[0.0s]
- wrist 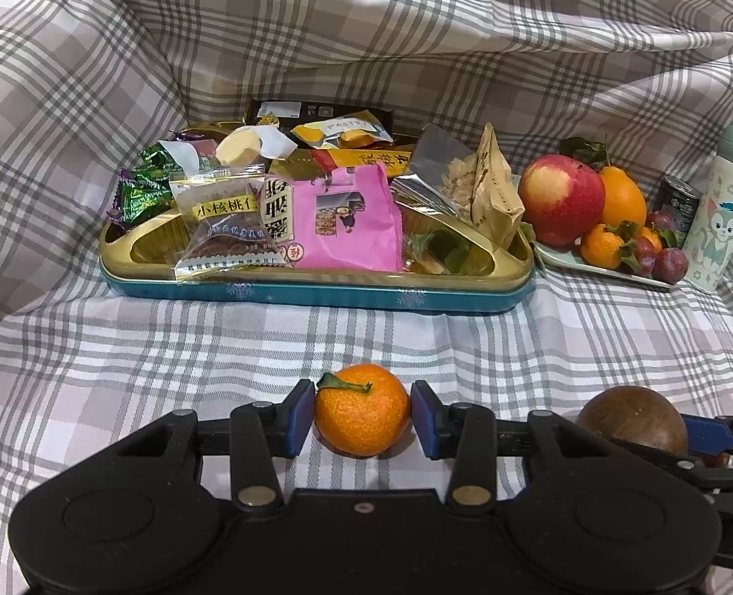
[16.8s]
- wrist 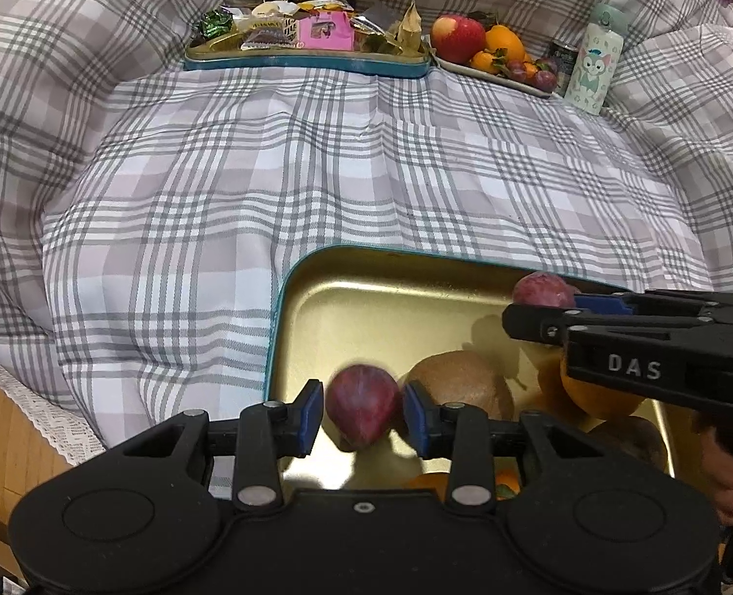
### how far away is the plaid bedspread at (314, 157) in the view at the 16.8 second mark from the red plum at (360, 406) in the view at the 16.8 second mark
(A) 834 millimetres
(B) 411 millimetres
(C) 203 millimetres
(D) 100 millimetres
(C) 203 millimetres

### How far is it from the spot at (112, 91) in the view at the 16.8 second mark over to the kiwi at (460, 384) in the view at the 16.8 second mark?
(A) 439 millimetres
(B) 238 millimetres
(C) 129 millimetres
(A) 439 millimetres

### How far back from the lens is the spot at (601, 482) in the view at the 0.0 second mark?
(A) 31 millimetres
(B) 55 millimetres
(B) 55 millimetres

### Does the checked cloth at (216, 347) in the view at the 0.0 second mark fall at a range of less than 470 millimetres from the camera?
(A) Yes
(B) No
(A) Yes

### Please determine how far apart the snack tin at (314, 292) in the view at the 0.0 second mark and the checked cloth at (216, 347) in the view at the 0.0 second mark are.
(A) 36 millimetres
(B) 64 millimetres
(B) 64 millimetres

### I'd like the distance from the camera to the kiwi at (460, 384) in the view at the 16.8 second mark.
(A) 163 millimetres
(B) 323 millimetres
(A) 163 millimetres

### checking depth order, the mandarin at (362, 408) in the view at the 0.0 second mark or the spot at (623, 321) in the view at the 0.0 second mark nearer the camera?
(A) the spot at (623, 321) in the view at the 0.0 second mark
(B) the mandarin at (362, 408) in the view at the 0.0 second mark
(B) the mandarin at (362, 408) in the view at the 0.0 second mark

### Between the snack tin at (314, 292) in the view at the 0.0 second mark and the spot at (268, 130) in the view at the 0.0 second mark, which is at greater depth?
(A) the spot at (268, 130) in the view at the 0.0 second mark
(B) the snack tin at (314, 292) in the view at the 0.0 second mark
(A) the spot at (268, 130) in the view at the 0.0 second mark

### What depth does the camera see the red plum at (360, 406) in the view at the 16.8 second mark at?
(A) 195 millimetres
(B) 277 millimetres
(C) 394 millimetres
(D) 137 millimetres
(D) 137 millimetres

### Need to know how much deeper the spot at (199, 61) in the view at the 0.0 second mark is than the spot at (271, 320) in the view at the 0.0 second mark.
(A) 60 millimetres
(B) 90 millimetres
(A) 60 millimetres

